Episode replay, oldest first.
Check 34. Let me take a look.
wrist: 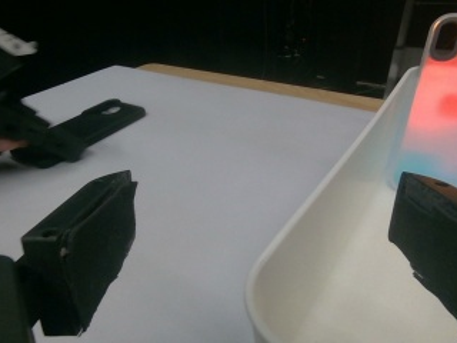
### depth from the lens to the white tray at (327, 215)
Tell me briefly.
Around 0.154 metres.

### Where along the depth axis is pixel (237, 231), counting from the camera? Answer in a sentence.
I'd say 0.248 metres.

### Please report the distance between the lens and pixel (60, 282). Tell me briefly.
Depth: 0.063 metres.

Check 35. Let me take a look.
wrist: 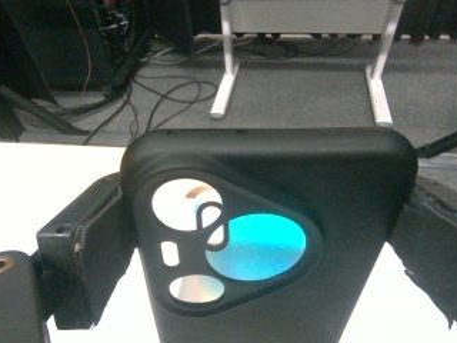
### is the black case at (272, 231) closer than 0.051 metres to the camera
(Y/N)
N

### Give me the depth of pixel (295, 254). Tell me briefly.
0.089 metres or so.

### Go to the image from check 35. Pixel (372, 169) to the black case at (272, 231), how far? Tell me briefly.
Roughly 0.030 metres in a straight line.

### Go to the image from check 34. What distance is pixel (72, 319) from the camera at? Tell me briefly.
Roughly 0.066 metres.

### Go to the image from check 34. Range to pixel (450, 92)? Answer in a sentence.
That's 0.248 metres.

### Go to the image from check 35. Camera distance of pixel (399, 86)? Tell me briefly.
1.553 metres from the camera.

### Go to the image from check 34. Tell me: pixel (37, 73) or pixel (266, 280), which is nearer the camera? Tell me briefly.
Should be pixel (266, 280).

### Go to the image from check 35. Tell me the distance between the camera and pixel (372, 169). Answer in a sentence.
Its depth is about 0.076 metres.

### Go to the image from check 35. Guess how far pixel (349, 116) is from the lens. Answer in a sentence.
It's roughly 1.428 metres from the lens.

